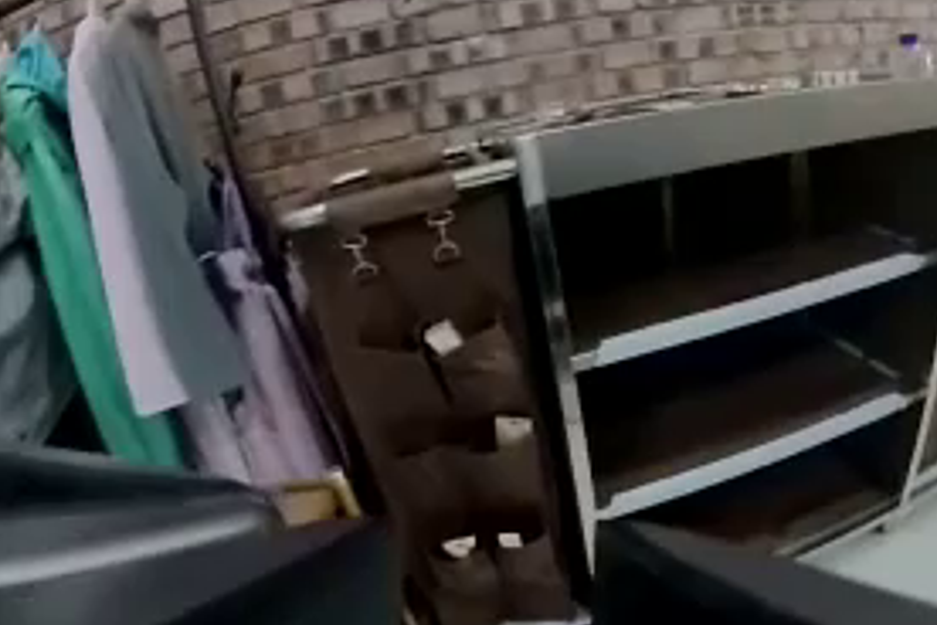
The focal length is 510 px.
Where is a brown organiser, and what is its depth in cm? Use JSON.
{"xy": [398, 259], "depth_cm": 63.7}
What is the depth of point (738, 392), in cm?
101.5
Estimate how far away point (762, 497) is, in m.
1.09
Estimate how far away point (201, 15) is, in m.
0.74
